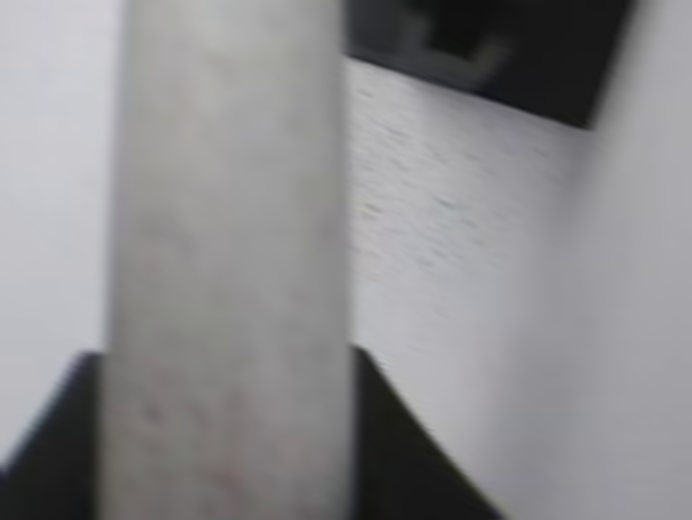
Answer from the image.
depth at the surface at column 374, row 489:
93 millimeters.
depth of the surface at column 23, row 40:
320 millimeters.
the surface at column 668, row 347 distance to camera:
315 millimeters.
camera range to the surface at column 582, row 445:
317 millimeters.
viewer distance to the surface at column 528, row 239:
315 millimeters.
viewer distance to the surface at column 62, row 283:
323 millimeters.
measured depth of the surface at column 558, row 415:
317 millimeters.
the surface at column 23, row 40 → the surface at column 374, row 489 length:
256 millimeters.
